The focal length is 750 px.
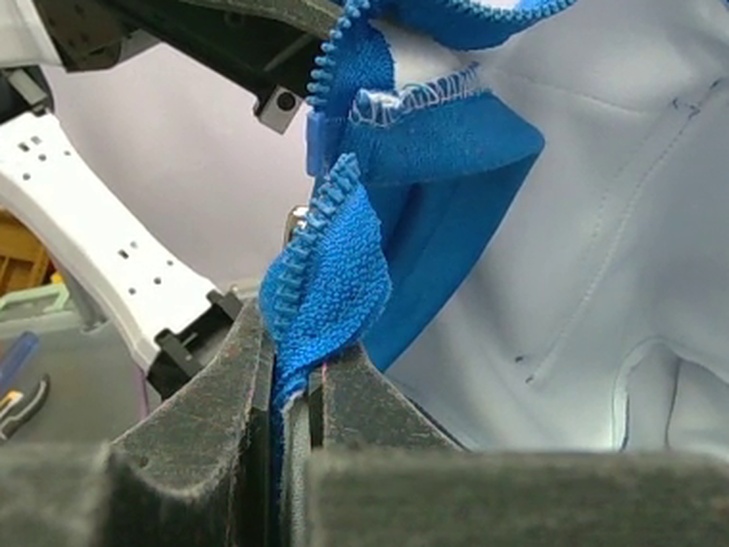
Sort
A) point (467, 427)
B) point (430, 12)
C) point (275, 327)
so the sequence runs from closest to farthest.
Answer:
point (275, 327) < point (430, 12) < point (467, 427)

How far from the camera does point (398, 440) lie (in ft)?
0.268

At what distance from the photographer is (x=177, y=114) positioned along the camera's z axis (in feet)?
2.461

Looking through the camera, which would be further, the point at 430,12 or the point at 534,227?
the point at 534,227

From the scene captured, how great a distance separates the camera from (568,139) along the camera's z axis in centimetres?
19.8

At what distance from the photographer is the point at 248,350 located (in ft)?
0.377

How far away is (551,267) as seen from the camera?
24.4 centimetres

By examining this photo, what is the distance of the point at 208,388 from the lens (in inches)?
3.91

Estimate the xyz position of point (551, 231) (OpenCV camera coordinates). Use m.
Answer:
(0.057, -0.013, 0.230)

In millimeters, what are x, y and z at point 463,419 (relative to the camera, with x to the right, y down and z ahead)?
(34, 51, 269)

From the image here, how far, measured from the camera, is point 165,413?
9.0 centimetres

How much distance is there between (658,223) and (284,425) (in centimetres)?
17.8

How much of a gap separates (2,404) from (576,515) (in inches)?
31.80

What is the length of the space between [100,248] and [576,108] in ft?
1.277

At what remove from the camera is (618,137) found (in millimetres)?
204

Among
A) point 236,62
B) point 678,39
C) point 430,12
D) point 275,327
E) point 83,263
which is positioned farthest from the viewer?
point 83,263

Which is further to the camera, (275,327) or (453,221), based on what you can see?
(453,221)

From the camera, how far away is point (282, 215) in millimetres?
805

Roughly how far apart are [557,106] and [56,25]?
0.819 feet

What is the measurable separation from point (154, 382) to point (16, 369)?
377 mm

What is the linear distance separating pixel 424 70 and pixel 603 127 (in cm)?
7.8

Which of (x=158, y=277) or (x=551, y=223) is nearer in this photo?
(x=551, y=223)

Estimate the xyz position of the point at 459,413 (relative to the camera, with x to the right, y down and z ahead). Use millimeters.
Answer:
(33, 48, 268)
